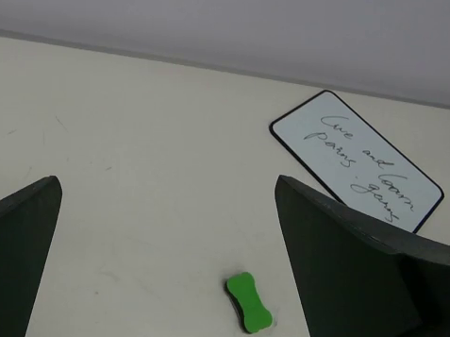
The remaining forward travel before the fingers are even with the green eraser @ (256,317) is 0.042 metres.
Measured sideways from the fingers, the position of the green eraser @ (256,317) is 0.110 metres to the right.
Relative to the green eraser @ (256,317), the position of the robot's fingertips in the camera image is higher.
